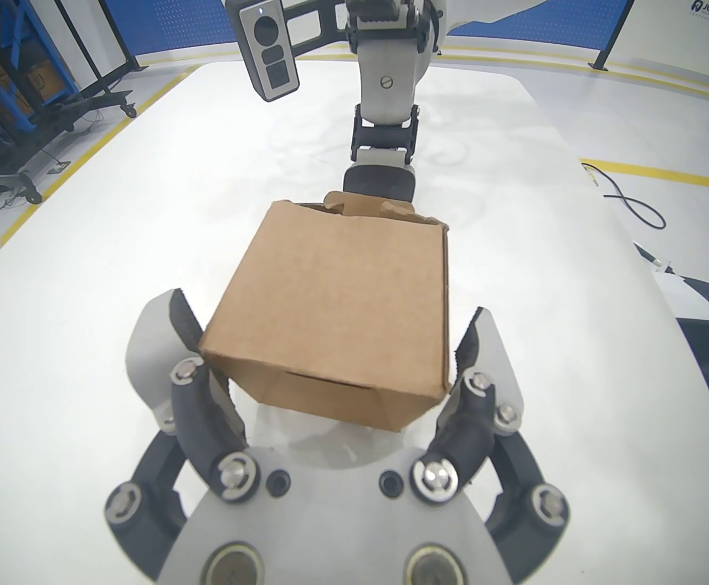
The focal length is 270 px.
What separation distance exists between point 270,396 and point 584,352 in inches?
7.88

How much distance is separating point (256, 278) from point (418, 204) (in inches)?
7.92

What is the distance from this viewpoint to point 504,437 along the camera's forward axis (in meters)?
0.078

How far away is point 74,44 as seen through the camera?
181.8cm

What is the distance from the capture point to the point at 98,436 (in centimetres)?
14.3

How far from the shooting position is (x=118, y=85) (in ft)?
7.488

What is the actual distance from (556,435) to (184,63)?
3.749 meters

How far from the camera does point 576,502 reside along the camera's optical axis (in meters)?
0.121

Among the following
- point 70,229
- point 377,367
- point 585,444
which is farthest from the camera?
point 70,229

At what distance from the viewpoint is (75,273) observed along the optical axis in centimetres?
20.9

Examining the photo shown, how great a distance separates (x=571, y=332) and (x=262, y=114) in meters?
0.422

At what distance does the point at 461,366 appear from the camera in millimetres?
102

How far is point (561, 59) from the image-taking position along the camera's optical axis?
217.9 centimetres

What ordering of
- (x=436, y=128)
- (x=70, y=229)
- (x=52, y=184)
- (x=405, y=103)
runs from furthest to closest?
(x=52, y=184) → (x=436, y=128) → (x=70, y=229) → (x=405, y=103)

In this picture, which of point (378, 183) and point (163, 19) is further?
point (163, 19)

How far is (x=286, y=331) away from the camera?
88mm

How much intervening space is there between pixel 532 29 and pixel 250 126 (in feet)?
10.844

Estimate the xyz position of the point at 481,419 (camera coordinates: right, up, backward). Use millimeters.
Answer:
(41, -34, -73)

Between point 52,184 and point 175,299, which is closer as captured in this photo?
point 175,299

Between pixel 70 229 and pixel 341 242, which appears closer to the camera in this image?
pixel 341 242

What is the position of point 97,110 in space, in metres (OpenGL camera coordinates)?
(-1.945, 1.508, -1.947)

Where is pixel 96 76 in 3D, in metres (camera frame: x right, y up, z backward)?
(-2.078, 1.903, -2.025)

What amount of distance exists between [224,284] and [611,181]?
183.0cm
